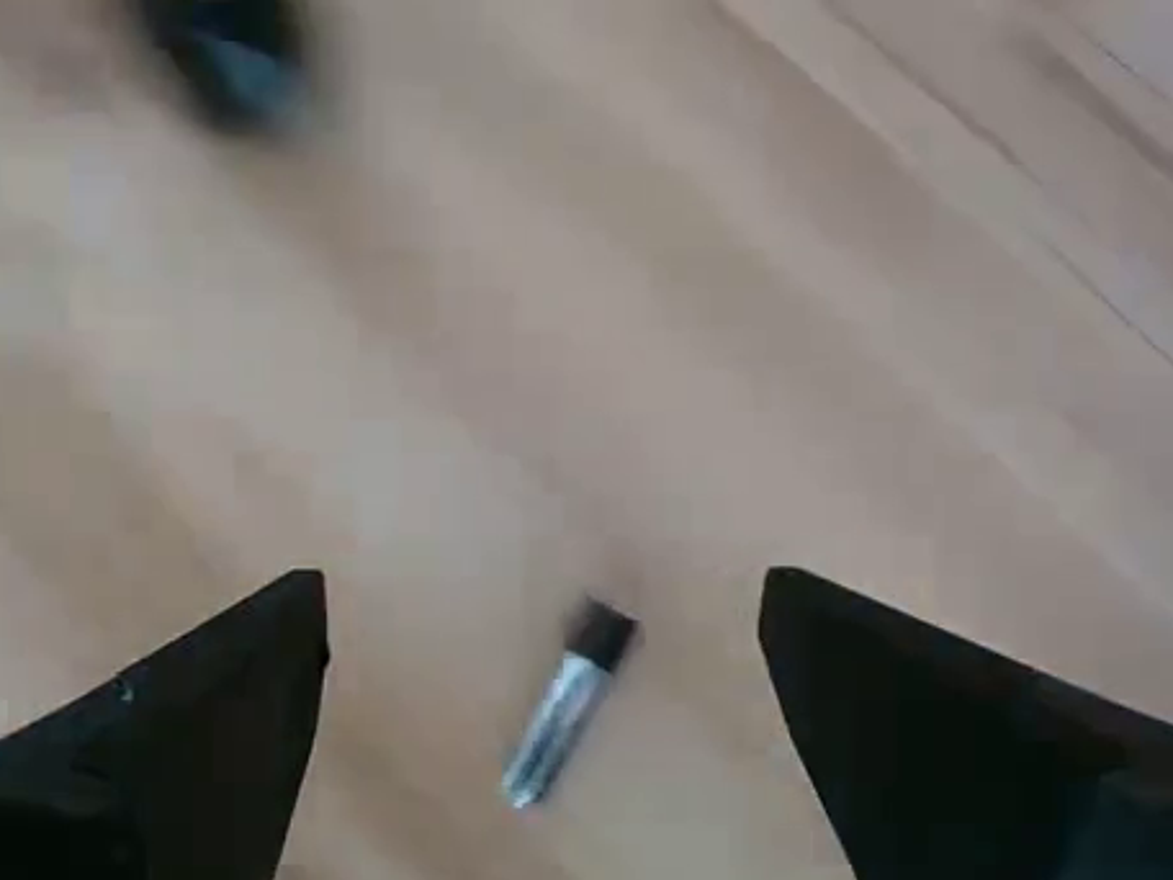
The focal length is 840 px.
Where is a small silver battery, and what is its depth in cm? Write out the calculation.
Pixel: (556, 701)
Endpoints: (518, 806), (613, 609)
Span in pixels = √((613 − 518)² + (806 − 609)²) = 219 px
Real span ≈ 5.2 cm
Distance from the camera = focal length × real span ÷ span in pixels = 840 × 5.2 ÷ 219 = 19.9 cm
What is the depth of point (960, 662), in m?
0.076
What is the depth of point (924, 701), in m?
0.075
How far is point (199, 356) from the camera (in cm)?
21.3
